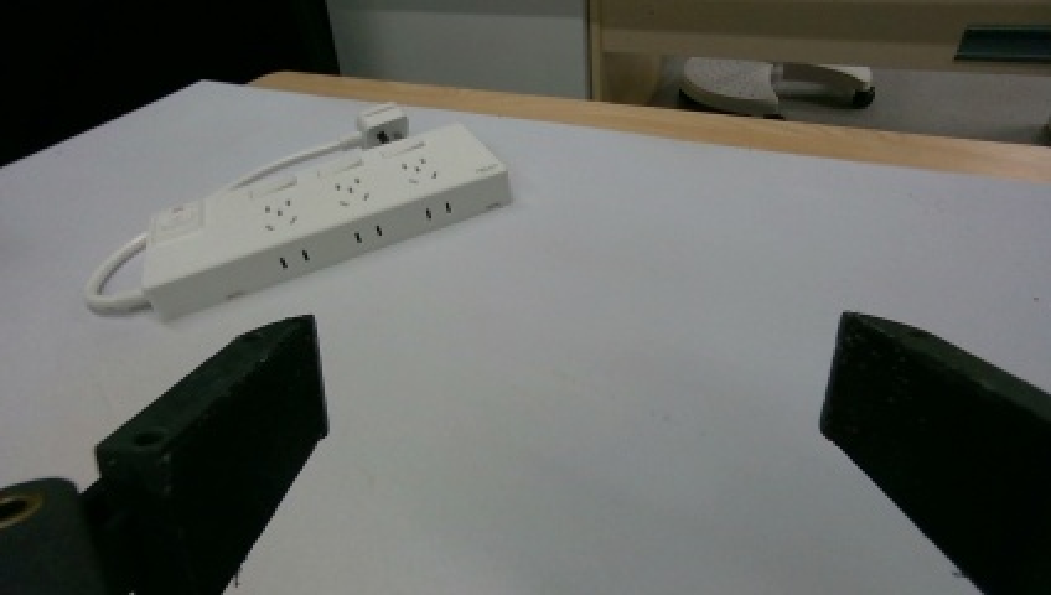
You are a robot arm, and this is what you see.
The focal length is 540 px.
If you spun the picture half a turn, which of the plug @ 380,120 or the white power strip @ 271,229 would sit lower in the frame?
The plug
Which of the plug @ 380,120 or the white power strip @ 271,229 would a wiper moving upward from the image's bottom border reach sooner?
The white power strip
